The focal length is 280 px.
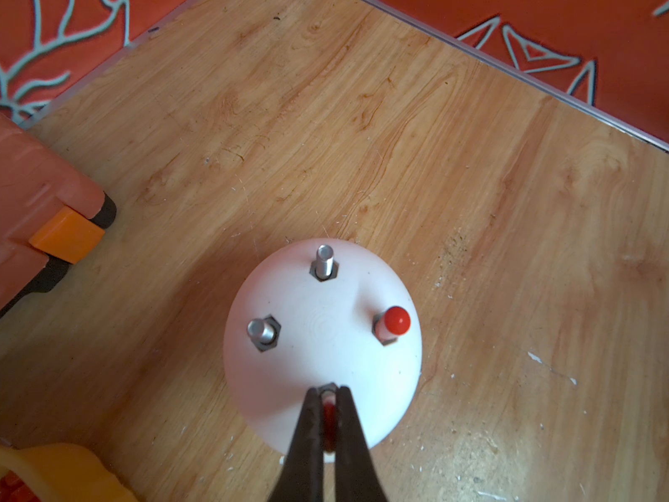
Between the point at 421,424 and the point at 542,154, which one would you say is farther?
the point at 542,154

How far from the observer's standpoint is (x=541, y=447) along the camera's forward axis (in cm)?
22.7

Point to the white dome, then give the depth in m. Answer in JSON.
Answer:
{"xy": [304, 370], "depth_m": 0.133}

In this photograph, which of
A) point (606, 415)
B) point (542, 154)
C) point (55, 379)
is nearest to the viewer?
point (55, 379)

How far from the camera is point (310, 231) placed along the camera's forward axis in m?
0.270

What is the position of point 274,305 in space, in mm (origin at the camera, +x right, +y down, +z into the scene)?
(-31, 26, 147)

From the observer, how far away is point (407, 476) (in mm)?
213

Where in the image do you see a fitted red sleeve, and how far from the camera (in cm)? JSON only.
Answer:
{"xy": [396, 320], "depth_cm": 12.8}

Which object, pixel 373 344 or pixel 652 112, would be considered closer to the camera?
pixel 373 344

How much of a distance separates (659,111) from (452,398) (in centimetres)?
47.2

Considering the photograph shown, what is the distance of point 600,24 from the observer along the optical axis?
351 millimetres

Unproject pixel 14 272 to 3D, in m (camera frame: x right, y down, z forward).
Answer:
(-0.227, 0.014, 0.194)

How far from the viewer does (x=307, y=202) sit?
280 millimetres

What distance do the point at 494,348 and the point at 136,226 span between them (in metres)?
0.339

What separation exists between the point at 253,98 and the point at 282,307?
267 mm

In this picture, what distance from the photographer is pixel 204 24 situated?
35.4cm

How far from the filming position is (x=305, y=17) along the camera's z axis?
1.219ft

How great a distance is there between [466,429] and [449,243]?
147 millimetres

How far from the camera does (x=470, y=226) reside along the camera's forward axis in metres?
0.286
